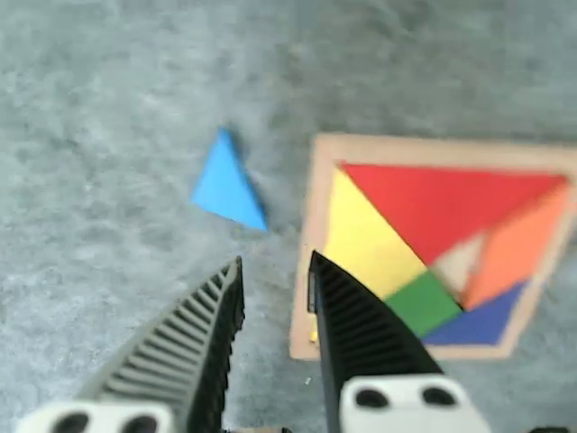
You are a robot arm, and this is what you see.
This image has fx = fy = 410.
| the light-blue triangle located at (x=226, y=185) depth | 17.1 centimetres |
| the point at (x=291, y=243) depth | 19.1 centimetres |
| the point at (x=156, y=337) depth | 9.2 centimetres |
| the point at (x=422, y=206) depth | 17.1 centimetres |
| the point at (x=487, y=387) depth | 23.9 centimetres |
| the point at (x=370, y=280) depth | 19.2 centimetres |
